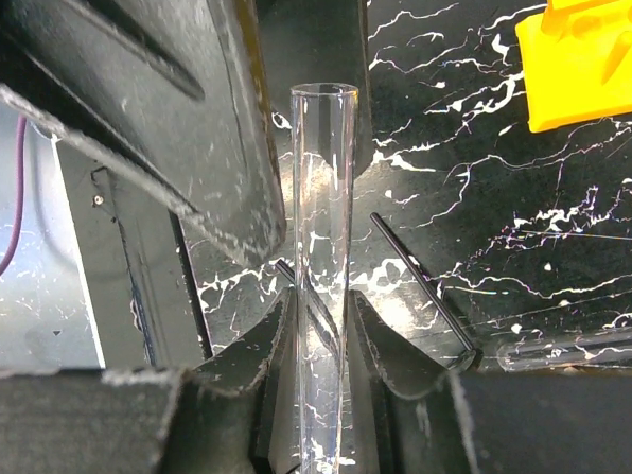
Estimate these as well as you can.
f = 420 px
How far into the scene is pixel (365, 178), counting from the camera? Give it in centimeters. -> 33 cm.
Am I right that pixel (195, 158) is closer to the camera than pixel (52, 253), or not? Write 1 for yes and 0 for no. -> 1
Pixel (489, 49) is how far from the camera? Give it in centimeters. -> 30 cm.
